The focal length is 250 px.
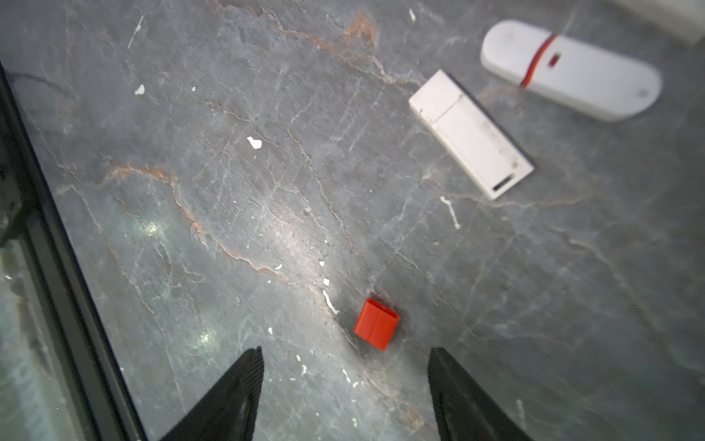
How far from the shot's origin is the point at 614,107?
89 millimetres

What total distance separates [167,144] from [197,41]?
0.069 meters

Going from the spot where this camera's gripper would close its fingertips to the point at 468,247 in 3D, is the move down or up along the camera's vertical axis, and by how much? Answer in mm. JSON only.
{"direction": "up", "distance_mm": 39}

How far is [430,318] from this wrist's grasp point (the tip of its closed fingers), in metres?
0.044

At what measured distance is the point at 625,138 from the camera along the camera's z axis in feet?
0.304

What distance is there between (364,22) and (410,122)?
0.187 ft

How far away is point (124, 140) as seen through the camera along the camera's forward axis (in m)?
0.191

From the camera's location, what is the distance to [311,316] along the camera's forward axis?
13.4cm

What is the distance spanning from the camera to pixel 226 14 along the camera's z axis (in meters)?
0.160

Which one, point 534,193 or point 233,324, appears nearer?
point 534,193

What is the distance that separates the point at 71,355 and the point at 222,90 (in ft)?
0.784

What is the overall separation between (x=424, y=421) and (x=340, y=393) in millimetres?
41

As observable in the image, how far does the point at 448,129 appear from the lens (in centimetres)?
10.7

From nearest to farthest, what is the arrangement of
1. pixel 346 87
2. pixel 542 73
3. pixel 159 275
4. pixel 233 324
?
pixel 542 73 < pixel 346 87 < pixel 233 324 < pixel 159 275

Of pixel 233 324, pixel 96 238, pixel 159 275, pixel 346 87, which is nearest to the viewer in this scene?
pixel 346 87

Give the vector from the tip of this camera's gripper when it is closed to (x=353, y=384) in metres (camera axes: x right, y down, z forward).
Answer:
(0.003, 0.028, 0.030)

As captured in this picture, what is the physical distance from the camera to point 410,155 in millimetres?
119

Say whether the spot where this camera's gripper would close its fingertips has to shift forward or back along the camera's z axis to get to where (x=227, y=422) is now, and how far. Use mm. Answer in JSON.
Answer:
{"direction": "back", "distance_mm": 27}

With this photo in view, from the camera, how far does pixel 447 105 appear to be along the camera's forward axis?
107 millimetres

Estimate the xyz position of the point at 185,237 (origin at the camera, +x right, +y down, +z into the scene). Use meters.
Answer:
(-0.108, 0.011, 0.167)

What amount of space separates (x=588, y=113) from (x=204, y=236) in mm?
204

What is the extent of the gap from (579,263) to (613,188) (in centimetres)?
2.9

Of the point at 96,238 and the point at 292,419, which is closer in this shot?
the point at 292,419

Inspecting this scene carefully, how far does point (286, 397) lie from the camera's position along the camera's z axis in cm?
13.8

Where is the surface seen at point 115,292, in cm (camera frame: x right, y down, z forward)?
(-17.7, 5.3, 19.0)

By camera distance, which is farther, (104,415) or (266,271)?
(104,415)

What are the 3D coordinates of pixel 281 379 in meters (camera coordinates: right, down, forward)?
(-0.036, 0.085, 0.139)
